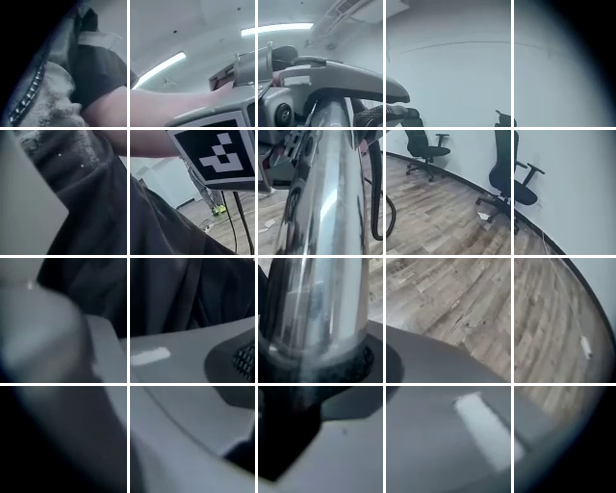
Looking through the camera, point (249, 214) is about 2.0 m away.
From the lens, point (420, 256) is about 0.9 m away.
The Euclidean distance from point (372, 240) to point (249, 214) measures 1.7 m.
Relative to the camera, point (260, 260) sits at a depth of 1.3 m.
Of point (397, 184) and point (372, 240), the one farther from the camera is point (397, 184).
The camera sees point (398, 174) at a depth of 2.0 m.
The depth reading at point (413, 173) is 1.9 m.
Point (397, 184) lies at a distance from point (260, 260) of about 2.0 m.
